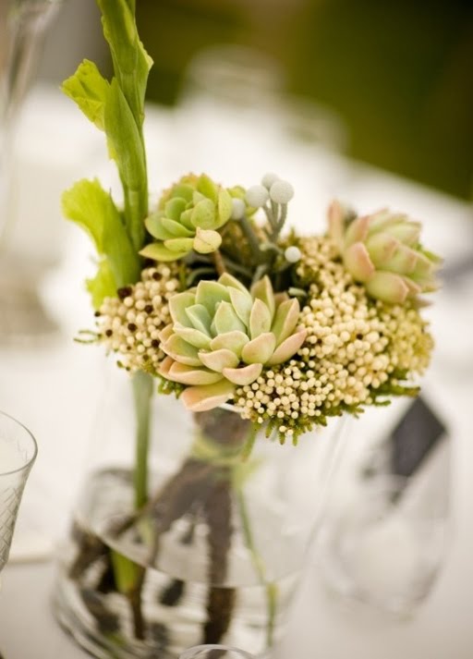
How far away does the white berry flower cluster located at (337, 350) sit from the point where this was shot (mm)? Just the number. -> 652
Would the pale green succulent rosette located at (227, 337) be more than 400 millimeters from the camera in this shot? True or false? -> true
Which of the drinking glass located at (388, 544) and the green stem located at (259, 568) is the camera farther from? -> drinking glass
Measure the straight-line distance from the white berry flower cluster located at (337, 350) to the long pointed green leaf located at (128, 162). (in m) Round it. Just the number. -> 0.13
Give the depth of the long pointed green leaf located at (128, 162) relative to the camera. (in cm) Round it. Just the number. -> 65
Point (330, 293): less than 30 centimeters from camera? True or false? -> false
